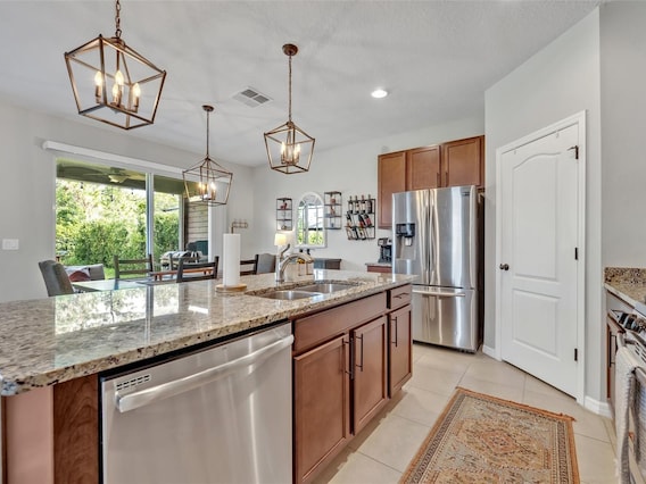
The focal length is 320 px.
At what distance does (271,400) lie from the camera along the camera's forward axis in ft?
4.05

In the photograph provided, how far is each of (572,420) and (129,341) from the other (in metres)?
2.59

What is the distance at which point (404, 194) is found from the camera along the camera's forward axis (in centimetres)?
375

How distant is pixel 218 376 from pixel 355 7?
7.99 ft

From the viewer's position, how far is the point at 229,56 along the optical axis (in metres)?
2.78

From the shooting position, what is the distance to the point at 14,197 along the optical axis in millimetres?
3912

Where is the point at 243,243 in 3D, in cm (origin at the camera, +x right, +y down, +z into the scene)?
(-158, 3, 651)

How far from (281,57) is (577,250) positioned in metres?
2.84

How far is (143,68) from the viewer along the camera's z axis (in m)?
3.03

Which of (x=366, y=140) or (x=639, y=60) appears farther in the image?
(x=366, y=140)

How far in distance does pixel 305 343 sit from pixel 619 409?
1.32 metres

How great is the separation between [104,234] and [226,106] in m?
2.78

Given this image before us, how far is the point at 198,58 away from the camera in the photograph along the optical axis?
282 cm

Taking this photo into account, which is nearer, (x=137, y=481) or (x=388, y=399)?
(x=137, y=481)

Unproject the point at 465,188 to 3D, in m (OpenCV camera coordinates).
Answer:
(1.48, -0.56, 3.23)

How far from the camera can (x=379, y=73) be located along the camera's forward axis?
9.93 feet

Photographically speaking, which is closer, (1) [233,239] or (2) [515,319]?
(1) [233,239]

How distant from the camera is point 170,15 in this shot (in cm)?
230

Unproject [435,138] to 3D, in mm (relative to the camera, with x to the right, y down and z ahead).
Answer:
(1544, -1427, 4293)

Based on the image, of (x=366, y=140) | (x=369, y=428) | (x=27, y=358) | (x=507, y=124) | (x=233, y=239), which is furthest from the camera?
(x=366, y=140)

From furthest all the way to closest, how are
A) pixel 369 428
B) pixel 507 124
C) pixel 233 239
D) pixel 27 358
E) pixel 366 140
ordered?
pixel 366 140, pixel 507 124, pixel 369 428, pixel 233 239, pixel 27 358

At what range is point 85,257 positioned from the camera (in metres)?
4.70

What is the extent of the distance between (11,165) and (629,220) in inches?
237
